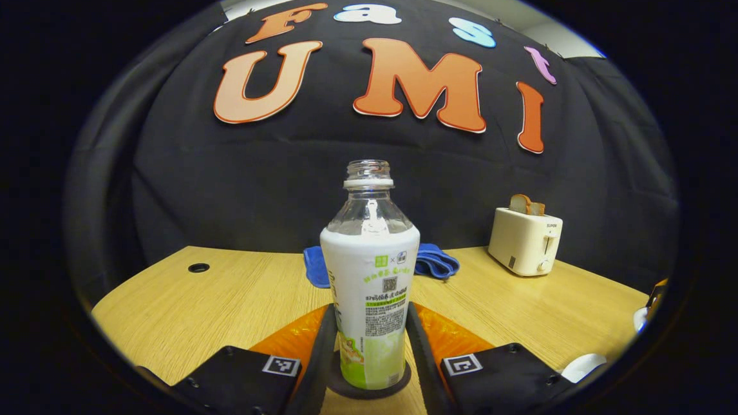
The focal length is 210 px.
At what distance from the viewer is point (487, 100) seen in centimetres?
44.6

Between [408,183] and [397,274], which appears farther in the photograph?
[408,183]

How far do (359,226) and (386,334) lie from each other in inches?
3.04

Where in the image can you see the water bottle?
(370, 291)

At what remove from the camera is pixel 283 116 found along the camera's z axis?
15.32 inches

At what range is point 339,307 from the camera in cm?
10.4

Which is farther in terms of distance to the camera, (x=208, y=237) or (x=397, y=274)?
(x=208, y=237)

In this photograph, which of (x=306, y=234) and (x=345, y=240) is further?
(x=306, y=234)

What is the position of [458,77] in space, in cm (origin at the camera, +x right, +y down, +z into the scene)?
(24.2, -40.9, 41.5)

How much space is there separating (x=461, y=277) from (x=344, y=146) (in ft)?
1.32

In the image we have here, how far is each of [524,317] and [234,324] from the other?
1.398 feet

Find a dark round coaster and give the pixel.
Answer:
(371, 394)

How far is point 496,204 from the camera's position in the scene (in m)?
0.53

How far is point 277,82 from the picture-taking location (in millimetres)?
366

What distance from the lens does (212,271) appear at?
33.0 cm

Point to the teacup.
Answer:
(585,366)

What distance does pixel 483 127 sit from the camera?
465 millimetres

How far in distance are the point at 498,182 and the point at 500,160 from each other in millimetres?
75

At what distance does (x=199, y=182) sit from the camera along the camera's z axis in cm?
39.0

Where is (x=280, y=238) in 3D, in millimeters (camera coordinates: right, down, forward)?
(-223, 87, 478)
